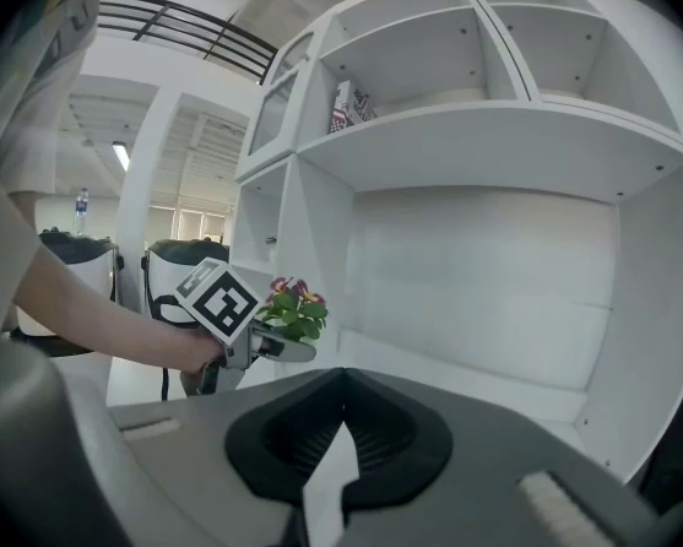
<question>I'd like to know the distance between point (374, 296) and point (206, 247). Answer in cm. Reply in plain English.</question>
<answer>A straight line from point (374, 296) to point (206, 247) would be 92.5 cm long.</answer>
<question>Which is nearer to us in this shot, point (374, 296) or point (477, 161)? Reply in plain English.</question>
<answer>Looking at point (374, 296) and point (477, 161), what sits nearer the lens is point (477, 161).</answer>
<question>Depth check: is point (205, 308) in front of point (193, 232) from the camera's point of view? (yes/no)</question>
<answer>Yes.</answer>
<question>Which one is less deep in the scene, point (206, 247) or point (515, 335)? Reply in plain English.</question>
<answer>In the comparison between point (206, 247) and point (515, 335), the closer to the camera is point (515, 335).</answer>
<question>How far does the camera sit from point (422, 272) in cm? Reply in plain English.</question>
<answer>Relative to the camera, point (422, 272) sits at a depth of 46.2 cm.</answer>
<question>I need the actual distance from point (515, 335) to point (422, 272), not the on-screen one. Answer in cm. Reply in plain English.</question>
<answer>A straight line from point (515, 335) to point (422, 272) would be 27.4 cm long.</answer>
